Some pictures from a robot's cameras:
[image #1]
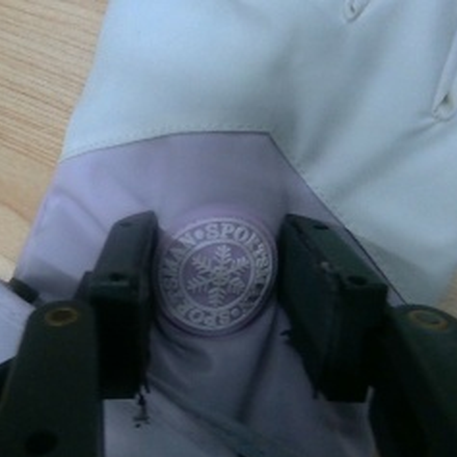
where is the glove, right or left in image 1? right
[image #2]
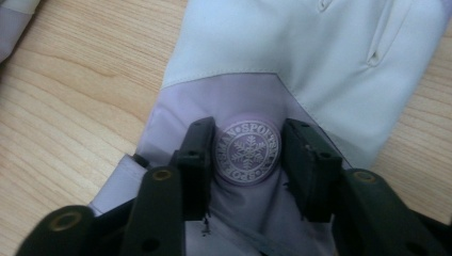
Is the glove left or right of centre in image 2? right
